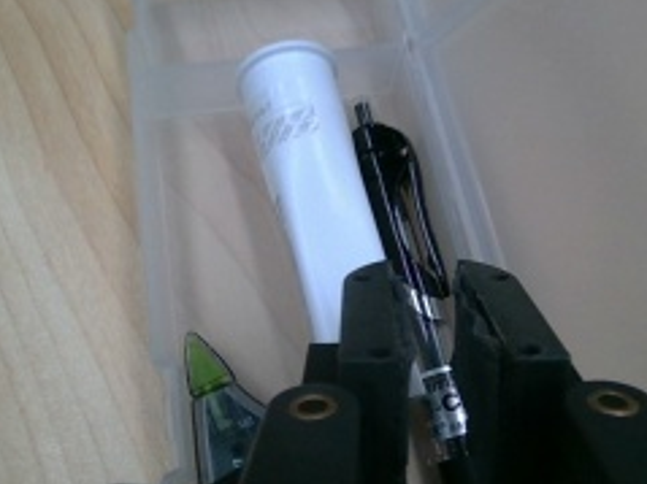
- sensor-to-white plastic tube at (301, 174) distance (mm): 123
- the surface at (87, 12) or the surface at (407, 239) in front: surface at (407, 239)
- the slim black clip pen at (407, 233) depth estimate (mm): 145
